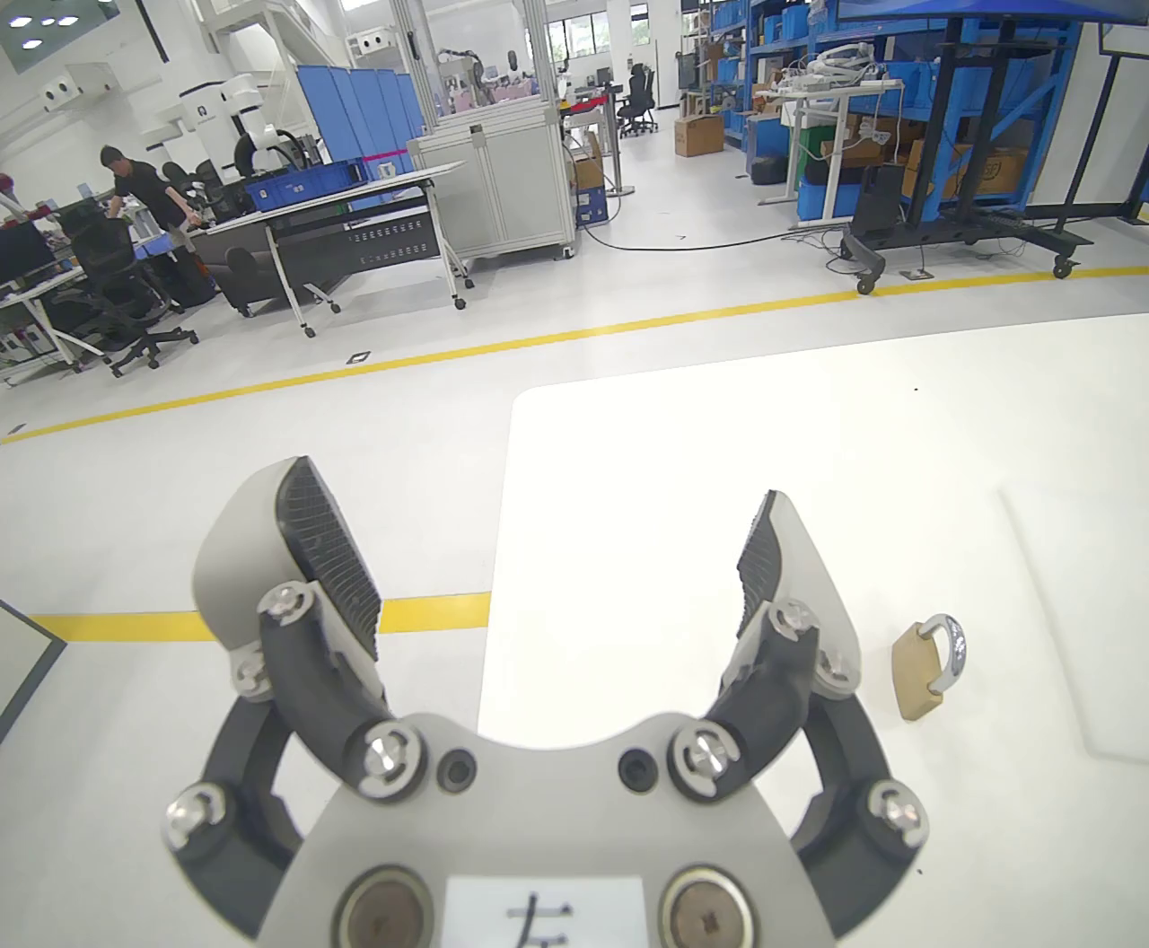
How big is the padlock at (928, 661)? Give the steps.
Real size ≈ 4.1 cm
Opposite edges: (921, 623), (938, 706)
Apparent size = √((938 - 921)² + (706 - 623)²) = 85 px
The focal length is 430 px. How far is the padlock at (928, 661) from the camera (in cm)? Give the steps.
Depth = focal length · real size / apparent size = 430 · 4.1 / 85 = 20.7 cm
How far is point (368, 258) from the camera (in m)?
2.668
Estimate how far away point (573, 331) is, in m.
2.169
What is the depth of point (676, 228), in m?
3.013
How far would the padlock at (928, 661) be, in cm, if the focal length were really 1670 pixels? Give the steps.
Depth = focal length · real size / apparent size = 1670 · 4.1 / 85 = 80.6 cm
